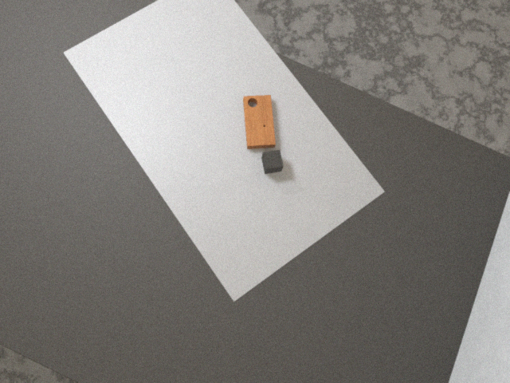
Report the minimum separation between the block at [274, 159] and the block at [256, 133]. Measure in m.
0.02 metres

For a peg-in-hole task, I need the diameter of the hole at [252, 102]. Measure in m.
0.02 metres

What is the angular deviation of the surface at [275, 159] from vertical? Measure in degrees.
90°

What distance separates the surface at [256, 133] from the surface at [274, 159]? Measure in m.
0.08 metres

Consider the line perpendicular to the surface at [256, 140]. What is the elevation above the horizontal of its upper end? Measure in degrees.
89°

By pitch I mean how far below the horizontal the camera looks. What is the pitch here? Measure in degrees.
75°

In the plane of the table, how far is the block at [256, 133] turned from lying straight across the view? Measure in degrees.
85°

